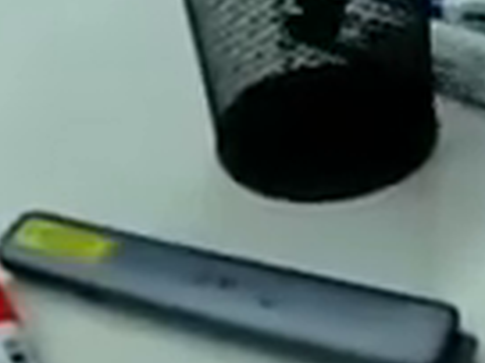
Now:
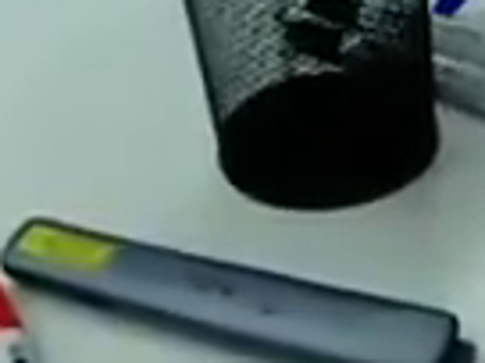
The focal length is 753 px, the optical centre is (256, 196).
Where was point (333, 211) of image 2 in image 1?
[332, 203]
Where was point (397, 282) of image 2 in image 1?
[397, 275]
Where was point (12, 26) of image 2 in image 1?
[8, 19]
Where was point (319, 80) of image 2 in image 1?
[317, 71]
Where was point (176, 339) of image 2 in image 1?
[174, 333]
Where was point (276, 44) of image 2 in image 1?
[274, 34]
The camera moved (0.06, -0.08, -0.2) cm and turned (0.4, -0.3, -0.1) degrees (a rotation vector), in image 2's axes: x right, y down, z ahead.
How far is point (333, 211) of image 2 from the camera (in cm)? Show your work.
Match in image 1: (332, 203)
Lens distortion: small
Corrected for the turn = (332, 203) rotated by (-0.4, 0.3, 0.1) degrees = (336, 208)
Parallax in x = 336 - 333 = 3 px, too small to triangulate
Estimated depth ≈ 24.8 cm
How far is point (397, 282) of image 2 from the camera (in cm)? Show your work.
Match in image 1: (397, 275)
Lens distortion: small
Corrected for the turn = (397, 275) rotated by (-0.4, 0.3, 0.1) degrees = (401, 281)
Parallax in x = 401 - 397 = 4 px, too small to triangulate
Estimated depth ≈ 21.9 cm
